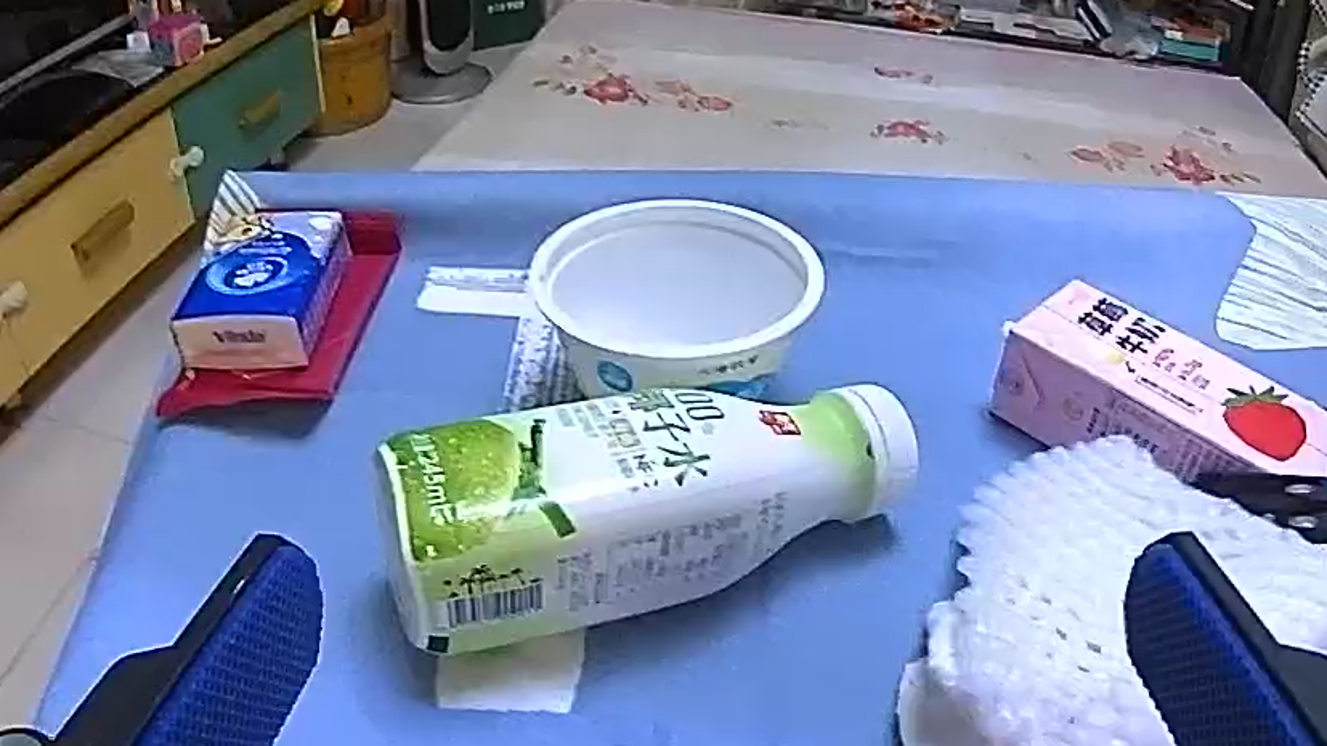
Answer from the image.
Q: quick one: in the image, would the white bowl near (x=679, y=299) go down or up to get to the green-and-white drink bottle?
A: down
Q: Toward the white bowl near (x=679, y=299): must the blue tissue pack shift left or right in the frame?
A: right
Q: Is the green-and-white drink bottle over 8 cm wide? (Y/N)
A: N.
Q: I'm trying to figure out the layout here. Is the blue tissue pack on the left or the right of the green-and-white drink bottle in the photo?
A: left
